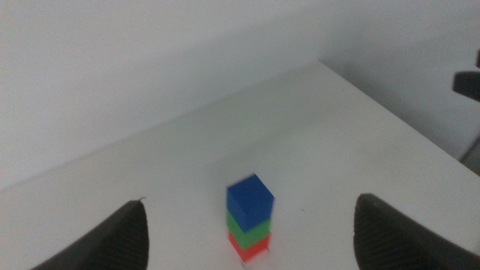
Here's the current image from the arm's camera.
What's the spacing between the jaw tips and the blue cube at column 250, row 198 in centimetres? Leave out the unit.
36
